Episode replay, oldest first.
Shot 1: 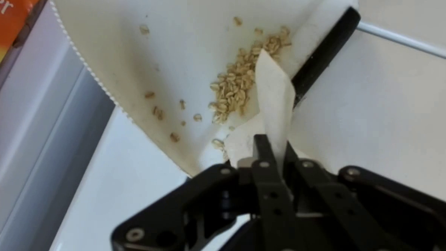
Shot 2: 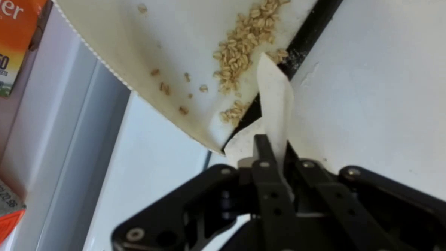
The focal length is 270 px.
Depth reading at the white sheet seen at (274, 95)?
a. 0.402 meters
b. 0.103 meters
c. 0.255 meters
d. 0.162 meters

d.

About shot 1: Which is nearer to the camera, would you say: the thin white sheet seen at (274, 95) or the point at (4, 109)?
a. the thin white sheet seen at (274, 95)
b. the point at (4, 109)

a.

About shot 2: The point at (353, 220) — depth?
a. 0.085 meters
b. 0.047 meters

a.

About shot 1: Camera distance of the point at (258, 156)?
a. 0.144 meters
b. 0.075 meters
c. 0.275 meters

a.

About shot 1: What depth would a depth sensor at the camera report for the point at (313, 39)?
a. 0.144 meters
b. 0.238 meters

b.

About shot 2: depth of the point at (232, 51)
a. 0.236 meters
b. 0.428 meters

a.

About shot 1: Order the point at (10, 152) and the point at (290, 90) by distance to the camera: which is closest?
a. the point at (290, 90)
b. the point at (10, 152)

a.

